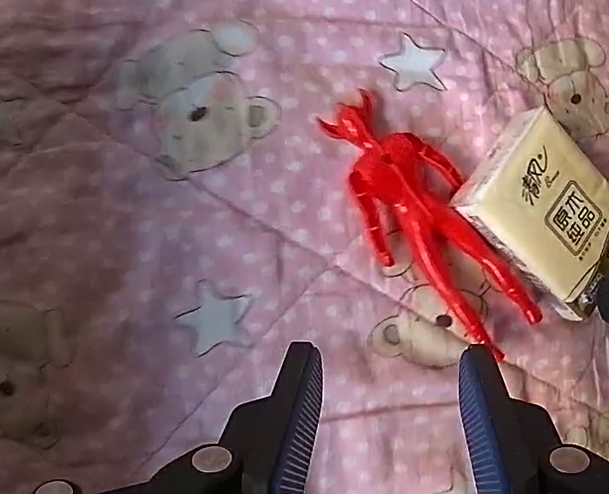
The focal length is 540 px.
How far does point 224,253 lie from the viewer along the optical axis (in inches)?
7.70

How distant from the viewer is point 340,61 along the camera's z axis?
20.7cm

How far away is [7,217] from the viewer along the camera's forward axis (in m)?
0.183

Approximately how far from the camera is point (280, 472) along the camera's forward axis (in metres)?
0.083

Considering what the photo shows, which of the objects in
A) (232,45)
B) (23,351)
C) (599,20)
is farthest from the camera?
(599,20)

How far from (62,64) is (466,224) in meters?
0.174

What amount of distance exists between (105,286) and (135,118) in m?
0.063

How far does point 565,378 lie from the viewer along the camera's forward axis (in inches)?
8.37

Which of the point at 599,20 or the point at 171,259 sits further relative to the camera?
the point at 599,20

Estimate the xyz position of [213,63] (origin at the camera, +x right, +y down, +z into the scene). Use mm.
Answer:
(-37, -71, 199)

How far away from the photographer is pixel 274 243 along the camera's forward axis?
19.9cm

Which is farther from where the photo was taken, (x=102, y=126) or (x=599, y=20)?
(x=599, y=20)

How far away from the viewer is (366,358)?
0.201 metres

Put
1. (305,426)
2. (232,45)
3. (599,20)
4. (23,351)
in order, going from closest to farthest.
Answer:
1. (305,426)
2. (23,351)
3. (232,45)
4. (599,20)

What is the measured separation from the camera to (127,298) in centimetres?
18.9

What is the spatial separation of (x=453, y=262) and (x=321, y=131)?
74 millimetres

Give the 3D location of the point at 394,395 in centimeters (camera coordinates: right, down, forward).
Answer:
(3.4, 5.8, 20.1)

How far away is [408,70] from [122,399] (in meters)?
0.173

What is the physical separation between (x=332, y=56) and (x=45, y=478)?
20.4 cm

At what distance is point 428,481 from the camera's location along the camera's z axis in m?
0.201

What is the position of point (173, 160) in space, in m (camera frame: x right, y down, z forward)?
(-0.050, -0.032, 0.195)

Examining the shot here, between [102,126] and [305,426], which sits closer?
[305,426]

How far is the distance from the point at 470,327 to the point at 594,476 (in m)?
0.132
